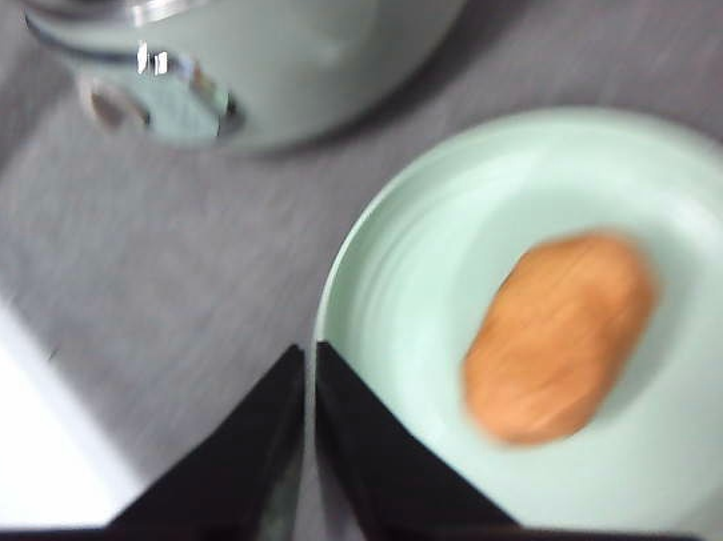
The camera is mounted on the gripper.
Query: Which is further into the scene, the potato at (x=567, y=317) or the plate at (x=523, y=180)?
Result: My answer is the plate.
